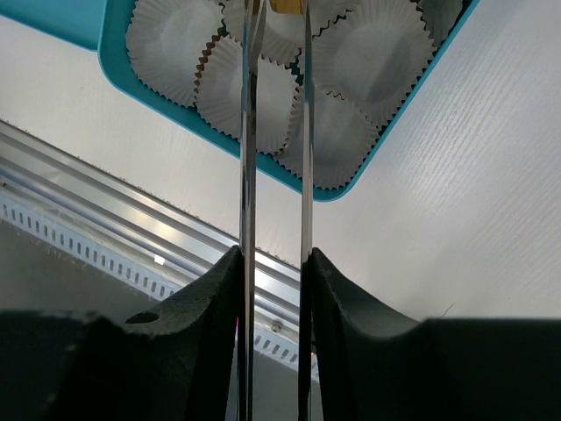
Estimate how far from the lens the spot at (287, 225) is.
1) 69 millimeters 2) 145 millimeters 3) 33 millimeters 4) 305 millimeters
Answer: 4) 305 millimeters
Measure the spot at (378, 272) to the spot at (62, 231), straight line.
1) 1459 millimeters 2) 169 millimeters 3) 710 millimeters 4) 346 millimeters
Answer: 4) 346 millimeters
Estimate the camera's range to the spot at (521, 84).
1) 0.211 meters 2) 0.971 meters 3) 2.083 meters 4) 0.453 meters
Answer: 1) 0.211 meters
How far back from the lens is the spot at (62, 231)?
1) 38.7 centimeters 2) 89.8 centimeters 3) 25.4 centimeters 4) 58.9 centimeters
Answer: 1) 38.7 centimeters
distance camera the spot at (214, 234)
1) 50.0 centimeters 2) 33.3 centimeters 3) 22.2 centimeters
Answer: 2) 33.3 centimeters
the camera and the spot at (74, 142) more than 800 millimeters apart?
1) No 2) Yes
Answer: 1) No
